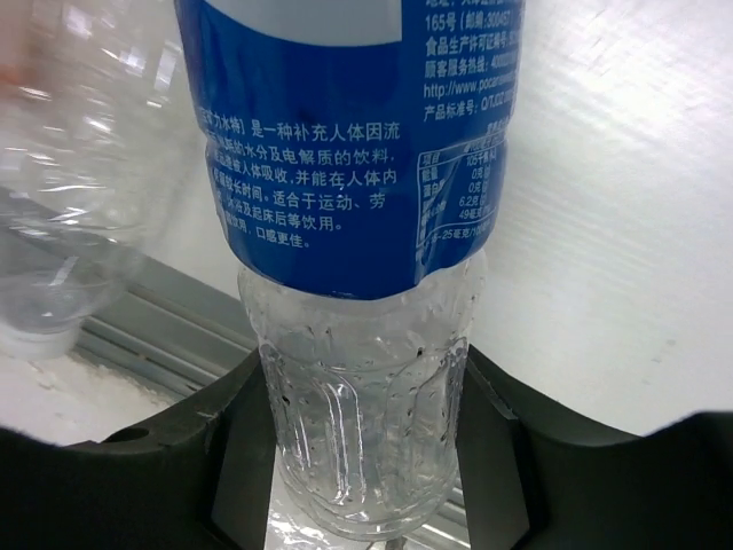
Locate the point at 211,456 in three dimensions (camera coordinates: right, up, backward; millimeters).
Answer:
(-28, -31, -78)

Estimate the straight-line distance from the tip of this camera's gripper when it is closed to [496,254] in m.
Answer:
0.062

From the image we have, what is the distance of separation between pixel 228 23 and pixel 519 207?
119 millimetres

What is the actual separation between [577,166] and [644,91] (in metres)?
0.028

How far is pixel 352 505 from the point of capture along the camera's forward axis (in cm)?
13.0

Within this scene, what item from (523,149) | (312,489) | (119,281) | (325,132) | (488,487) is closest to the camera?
(325,132)

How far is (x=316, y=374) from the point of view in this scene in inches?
4.22

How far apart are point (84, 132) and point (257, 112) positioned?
14.9 cm

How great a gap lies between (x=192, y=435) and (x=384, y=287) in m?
0.042

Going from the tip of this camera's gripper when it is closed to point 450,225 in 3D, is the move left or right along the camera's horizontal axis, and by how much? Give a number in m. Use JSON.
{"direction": "right", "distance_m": 0.017}

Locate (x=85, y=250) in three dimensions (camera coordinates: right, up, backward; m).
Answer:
(-0.135, 0.013, -0.210)

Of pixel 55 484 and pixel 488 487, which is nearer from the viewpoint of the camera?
pixel 55 484

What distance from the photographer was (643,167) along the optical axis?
146 mm

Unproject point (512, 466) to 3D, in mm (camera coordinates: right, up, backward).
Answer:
(24, -33, -77)

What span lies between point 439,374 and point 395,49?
0.075 meters

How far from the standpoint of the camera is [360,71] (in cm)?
6.9

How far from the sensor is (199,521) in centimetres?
7.3

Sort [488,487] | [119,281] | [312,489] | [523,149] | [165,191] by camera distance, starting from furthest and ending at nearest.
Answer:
[119,281] > [165,191] > [523,149] > [312,489] > [488,487]

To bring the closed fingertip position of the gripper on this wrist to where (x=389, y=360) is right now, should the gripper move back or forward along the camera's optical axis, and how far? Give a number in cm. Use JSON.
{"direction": "back", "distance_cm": 4.4}

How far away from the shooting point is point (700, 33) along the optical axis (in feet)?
0.419

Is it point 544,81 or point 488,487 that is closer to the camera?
point 488,487

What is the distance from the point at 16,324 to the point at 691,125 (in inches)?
10.14

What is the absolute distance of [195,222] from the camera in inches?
7.48

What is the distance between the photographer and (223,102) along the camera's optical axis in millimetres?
76

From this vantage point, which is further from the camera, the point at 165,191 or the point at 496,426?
the point at 165,191

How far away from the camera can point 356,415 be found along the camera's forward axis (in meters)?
0.112

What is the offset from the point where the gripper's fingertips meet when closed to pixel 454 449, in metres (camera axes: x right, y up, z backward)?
(0.026, -0.027, 0.017)
